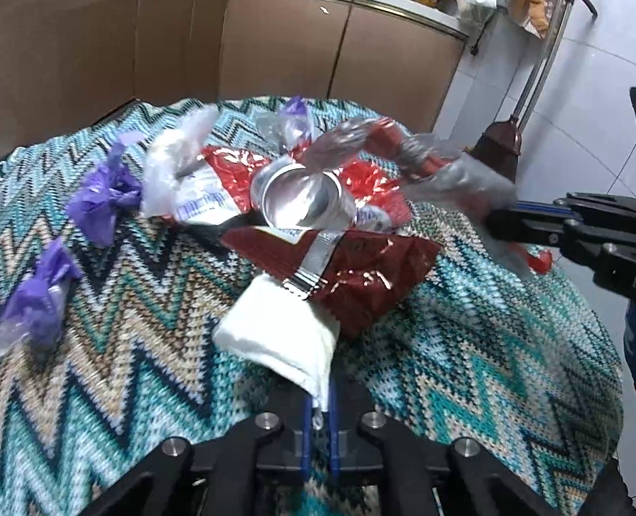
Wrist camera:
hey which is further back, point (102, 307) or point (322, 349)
point (102, 307)
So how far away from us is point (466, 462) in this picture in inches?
roughly 2.1 inches
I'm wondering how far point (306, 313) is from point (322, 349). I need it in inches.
roughly 0.6 inches
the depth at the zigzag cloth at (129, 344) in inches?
roughly 5.0 inches
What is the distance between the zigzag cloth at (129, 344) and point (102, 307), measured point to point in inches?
roughly 1.2 inches
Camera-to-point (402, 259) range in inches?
roughly 4.5 inches
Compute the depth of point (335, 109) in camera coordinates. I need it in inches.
roughly 17.4 inches
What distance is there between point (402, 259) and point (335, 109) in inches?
roughly 15.9 inches
